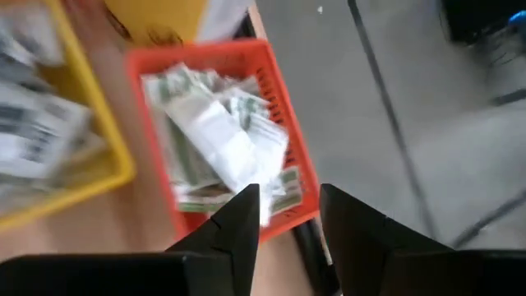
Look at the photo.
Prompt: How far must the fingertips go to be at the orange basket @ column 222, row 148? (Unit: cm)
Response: 9.4 centimeters

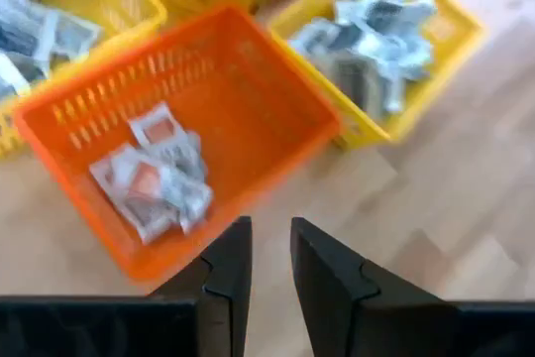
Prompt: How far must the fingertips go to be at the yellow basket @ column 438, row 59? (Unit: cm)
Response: 25.1 centimeters

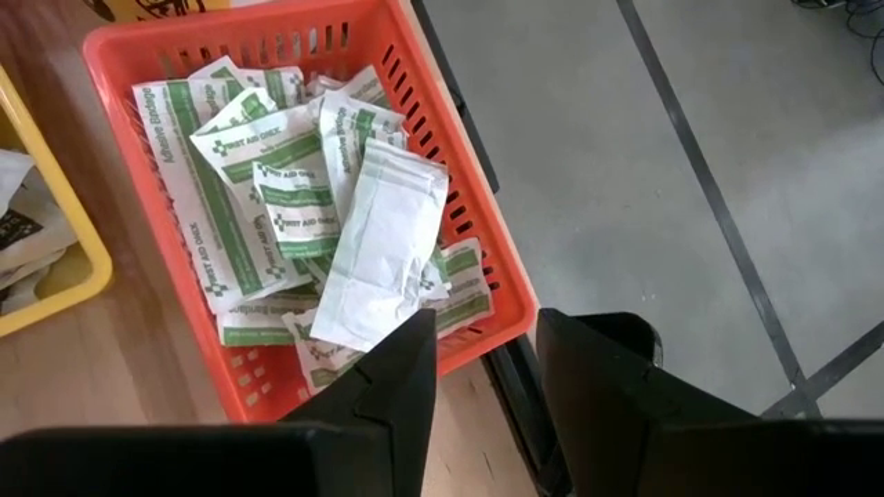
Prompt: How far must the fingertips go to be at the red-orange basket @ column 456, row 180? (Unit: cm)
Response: 8.9 centimeters

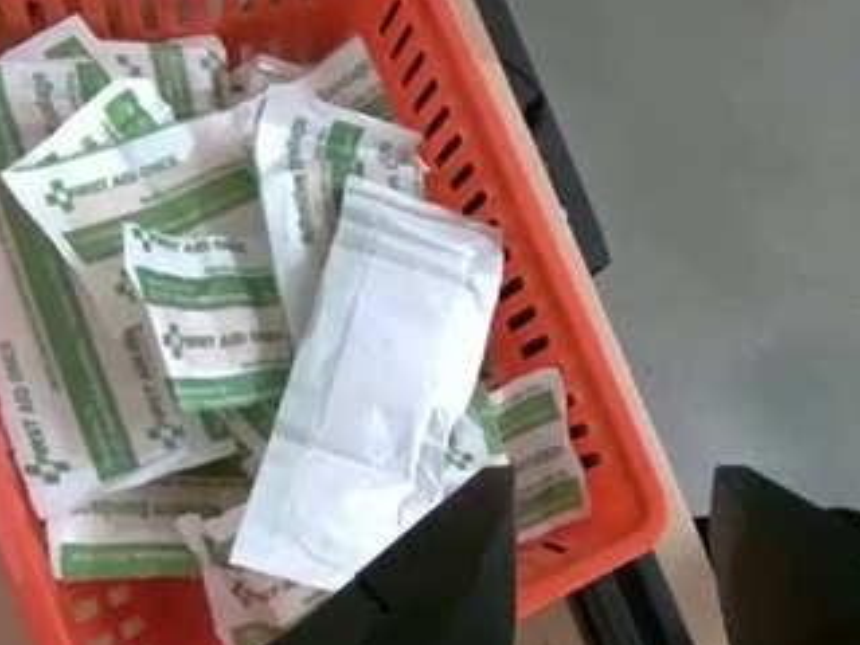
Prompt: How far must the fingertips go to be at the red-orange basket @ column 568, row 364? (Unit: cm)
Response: 7.8 centimeters

